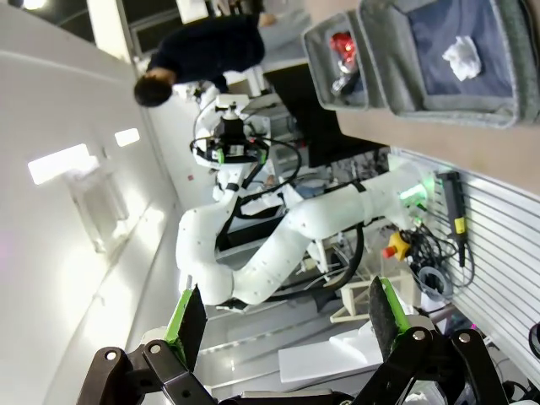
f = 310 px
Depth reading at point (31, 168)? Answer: Around 184 cm.
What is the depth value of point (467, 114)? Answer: Roughly 33 cm.
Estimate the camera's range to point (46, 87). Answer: Point (46, 87) sits about 221 cm away.
